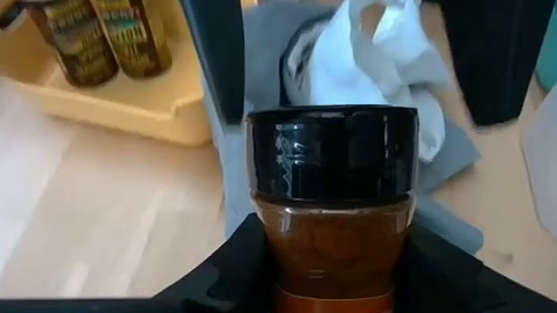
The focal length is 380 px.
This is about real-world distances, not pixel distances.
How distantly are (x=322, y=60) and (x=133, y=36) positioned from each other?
7.12 inches

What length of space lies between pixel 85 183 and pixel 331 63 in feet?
0.72

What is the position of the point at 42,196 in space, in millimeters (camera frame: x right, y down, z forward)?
(-188, 32, 298)

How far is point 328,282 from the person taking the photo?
84 millimetres

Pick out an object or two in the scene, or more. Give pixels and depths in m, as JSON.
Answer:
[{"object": "black-lidded brown spice jar", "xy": [332, 228], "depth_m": 0.081}]

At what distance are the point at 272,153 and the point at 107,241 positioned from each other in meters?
0.24

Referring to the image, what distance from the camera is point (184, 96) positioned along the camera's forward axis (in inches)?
14.08

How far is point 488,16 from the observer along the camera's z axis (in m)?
0.09

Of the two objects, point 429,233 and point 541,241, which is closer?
point 429,233

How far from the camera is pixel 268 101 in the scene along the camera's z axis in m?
0.24

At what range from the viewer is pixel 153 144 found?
32.9 centimetres

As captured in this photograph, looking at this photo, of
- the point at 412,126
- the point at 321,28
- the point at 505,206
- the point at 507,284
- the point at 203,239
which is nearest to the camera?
the point at 507,284

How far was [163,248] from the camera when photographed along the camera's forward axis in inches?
11.07

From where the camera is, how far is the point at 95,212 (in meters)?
0.29

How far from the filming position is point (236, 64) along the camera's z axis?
7.7 cm

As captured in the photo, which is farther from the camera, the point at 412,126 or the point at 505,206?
the point at 505,206

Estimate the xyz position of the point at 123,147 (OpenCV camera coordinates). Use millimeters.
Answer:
(-134, -7, 326)

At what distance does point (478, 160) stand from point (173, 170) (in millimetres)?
270
